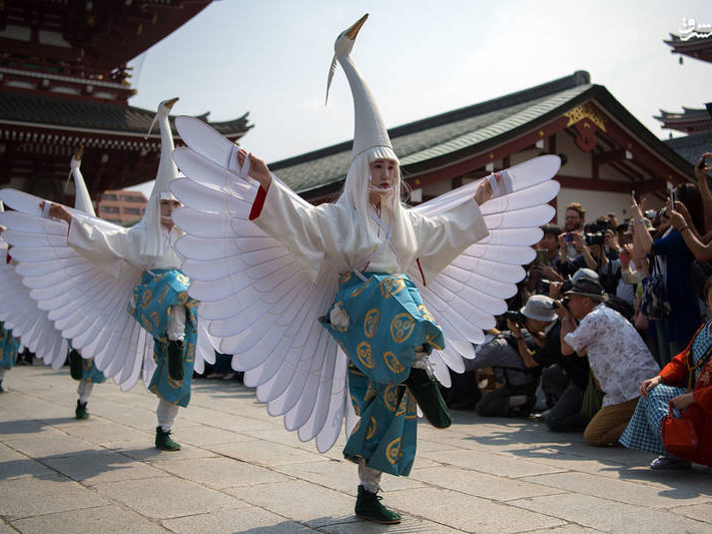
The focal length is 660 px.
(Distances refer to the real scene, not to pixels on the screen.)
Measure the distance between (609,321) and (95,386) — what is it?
6.29 meters

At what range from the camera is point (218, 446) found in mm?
4635

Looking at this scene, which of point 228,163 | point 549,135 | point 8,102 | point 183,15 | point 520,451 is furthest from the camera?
point 183,15

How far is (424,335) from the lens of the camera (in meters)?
2.77

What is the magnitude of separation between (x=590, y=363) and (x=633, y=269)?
1.40m

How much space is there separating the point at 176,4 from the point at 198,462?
1430 cm

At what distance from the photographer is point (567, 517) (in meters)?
2.96

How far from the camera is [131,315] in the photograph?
15.7ft

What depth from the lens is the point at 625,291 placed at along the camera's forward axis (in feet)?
19.2

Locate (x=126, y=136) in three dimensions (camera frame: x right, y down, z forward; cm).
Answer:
(-470, -267, 1349)

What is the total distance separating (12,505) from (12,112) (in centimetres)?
1137

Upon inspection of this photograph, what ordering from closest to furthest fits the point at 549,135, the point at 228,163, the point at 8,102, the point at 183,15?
the point at 228,163, the point at 549,135, the point at 8,102, the point at 183,15

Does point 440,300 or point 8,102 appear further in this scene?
point 8,102

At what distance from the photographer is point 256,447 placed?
461 centimetres

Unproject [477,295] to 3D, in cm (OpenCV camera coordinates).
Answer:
(68, 16, 371)

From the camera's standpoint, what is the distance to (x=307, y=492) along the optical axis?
11.3 feet

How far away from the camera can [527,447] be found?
4.67m

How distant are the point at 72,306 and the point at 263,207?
8.88ft

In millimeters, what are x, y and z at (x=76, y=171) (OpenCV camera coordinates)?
(-2432, -828, 5722)

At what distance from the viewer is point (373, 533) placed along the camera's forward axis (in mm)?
2751

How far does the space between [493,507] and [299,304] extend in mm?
1330

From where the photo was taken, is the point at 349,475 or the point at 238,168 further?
the point at 349,475

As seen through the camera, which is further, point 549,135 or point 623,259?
point 549,135
